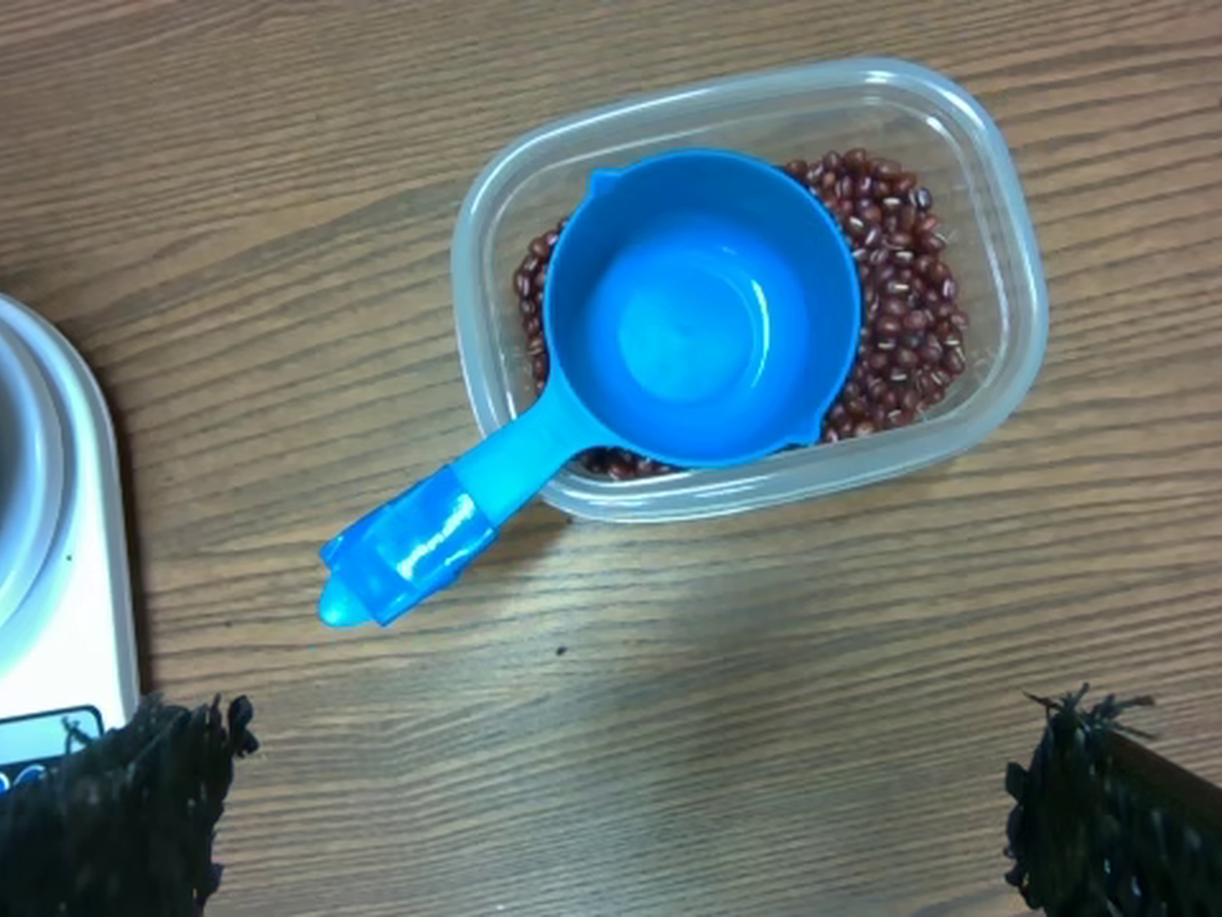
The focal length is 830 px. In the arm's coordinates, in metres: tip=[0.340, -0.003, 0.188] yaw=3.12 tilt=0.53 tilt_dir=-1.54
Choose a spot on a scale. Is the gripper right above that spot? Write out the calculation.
Scale: at (16, 673)
Spot straight below the gripper: (653, 613)
Gap right in the image ≈ -0.216 m
Gap up in the image ≈ -0.022 m
Image right, in the arm's axes = (cos(yaw), sin(yaw)) = (cos(3.12), sin(3.12)) = (-1.000, 0.022)
Image up, in the arm's axes = (-sin(yaw), cos(yaw)) = (-0.022, -1.000)
Move = gap right · image right + gap up · image up = -0.216 · (-1.000, 0.022) + (-0.022) · (-0.022, -1.000) = (0.216, 0.017) m
Goal = tip + move = (0.340, -0.003) + (0.216, 0.017) = (0.556, 0.014) m
Distance to move = √(0.216² + 0.017²) = 0.217 m
Lined up (within 0.02 m)? 0.217 ≥ 0.02, so no
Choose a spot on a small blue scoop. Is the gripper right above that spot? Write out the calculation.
Small blue scoop: at (701, 276)
Spot straight below the gripper: (653, 613)
Gap right in the image ≈ 0.015 m
Gap up in the image ≈ 0.109 m
Image right, in the arm's axes = (cos(yaw), sin(yaw)) = (cos(3.12), sin(3.12)) = (-1.000, 0.022)
Image up, in the arm's axes = (-sin(yaw), cos(yaw)) = (-0.022, -1.000)
Move = gap right · image right + gap up · image up = 0.015 · (-1.000, 0.022) + 0.109 · (-0.022, -1.000) = (-0.017, -0.109) m
Goal = tip + move = (0.340, -0.003) + (-0.017, -0.109) = (0.323, -0.112) m
Distance to move = √((-0.017)² + (-0.109)²) = 0.110 m
Lined up (within 0.02 m)? 0.110 ≥ 0.02, so no
